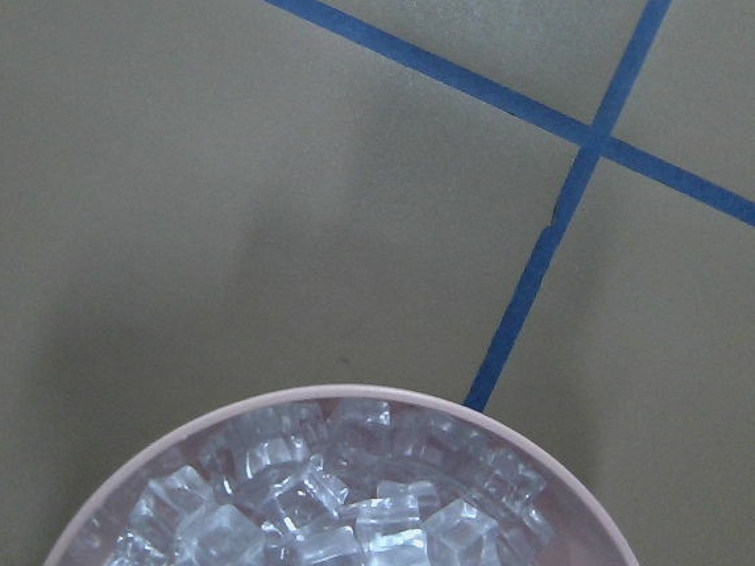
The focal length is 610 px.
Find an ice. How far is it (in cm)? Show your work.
Location: (460, 532)
Opposite edges: (430, 550), (496, 536)
Span in the image = sqrt((496 - 430)**2 + (550 - 536)**2) = 67 px
Real span ~ 2.4 cm
Distance from the camera = focal length * real span / span in the image = 610 * 2.4 / 67 = 21.9 cm
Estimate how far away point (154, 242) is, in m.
0.276
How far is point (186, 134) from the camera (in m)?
0.276
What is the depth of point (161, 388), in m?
0.278
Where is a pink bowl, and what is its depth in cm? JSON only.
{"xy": [589, 554], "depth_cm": 20.8}
